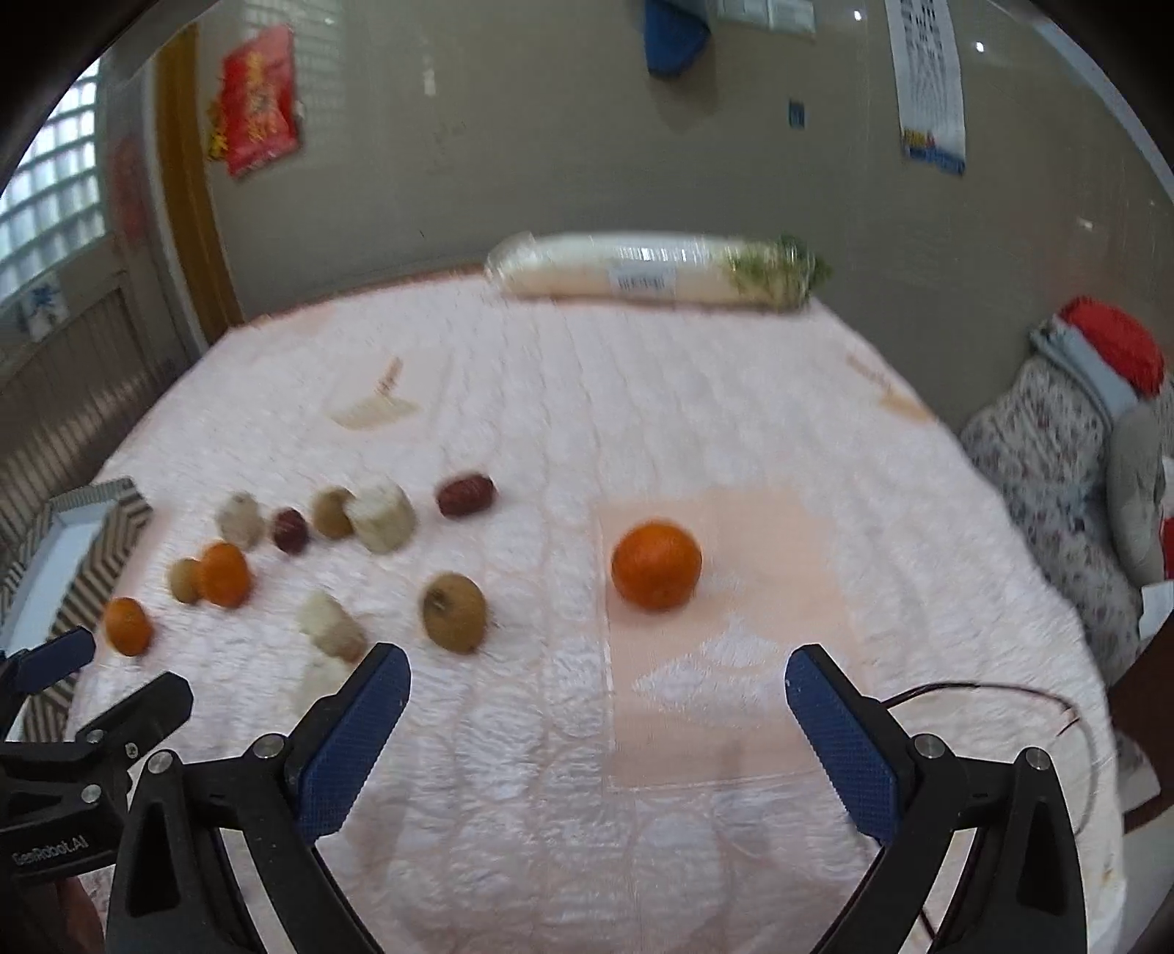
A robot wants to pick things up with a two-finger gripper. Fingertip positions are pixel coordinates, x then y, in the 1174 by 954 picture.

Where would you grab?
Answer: [[351, 576], [418, 478]]

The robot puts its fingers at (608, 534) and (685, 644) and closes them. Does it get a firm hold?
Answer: Yes

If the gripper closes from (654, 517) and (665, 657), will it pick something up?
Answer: Yes

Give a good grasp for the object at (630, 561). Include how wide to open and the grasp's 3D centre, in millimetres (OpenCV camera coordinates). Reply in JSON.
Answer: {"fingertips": [[622, 527], [697, 640]], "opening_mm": 62, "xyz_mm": [27, 23, 177]}

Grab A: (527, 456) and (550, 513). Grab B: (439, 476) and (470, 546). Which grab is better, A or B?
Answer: B

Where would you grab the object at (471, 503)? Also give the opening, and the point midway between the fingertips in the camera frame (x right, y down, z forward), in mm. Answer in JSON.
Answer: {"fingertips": [[429, 477], [518, 525]], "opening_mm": 65, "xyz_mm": [-59, -11, 218]}

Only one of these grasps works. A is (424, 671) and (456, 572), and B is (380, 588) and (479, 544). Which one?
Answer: A

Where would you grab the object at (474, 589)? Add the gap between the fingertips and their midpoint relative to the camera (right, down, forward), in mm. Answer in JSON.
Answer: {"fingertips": [[405, 649], [511, 593]], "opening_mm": 48, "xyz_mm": [-51, 39, 168]}

